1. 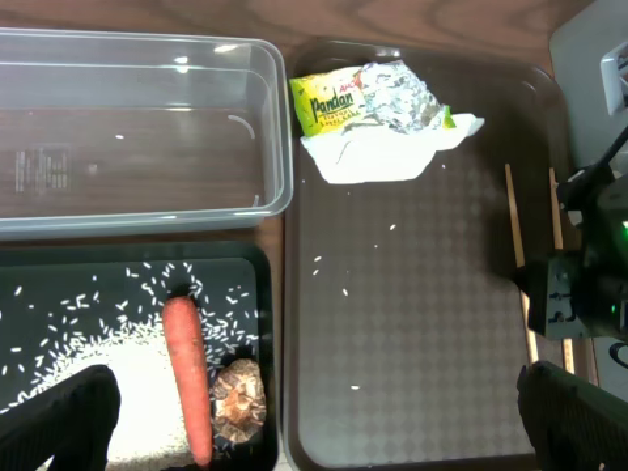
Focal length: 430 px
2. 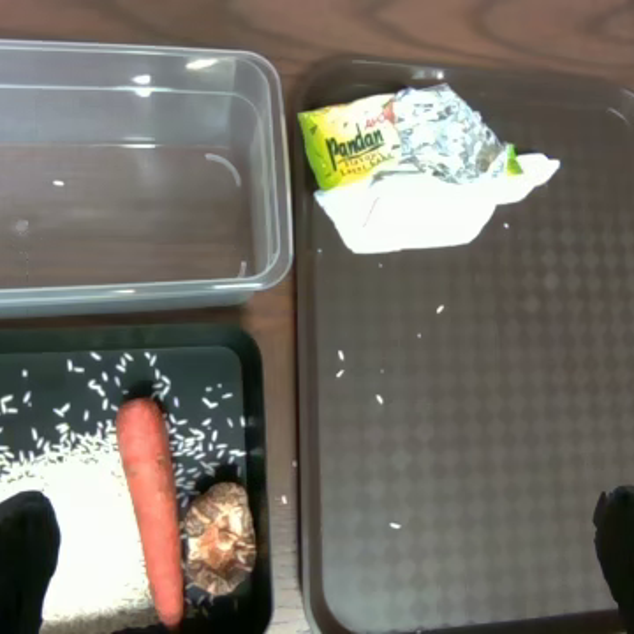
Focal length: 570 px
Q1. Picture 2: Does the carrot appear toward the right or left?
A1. Left.

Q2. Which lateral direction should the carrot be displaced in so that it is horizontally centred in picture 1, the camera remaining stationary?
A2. Right.

